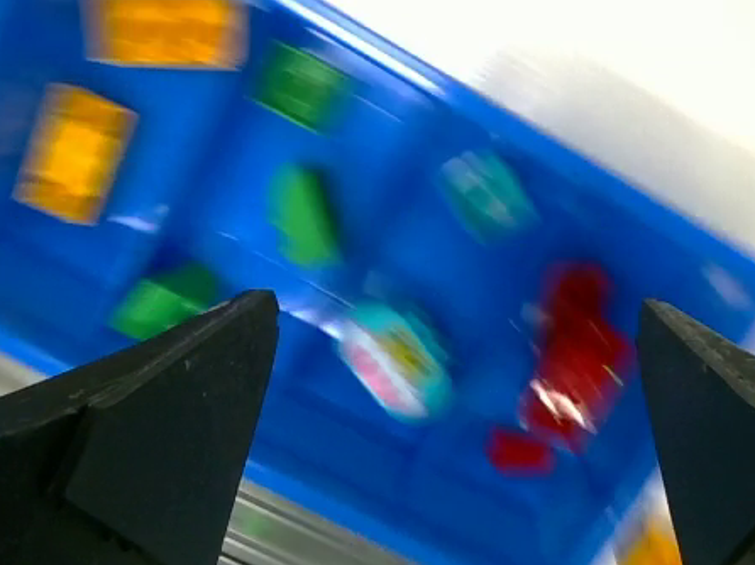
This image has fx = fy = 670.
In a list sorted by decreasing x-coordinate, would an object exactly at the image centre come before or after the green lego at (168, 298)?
Before

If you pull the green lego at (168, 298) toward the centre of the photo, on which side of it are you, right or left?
Right

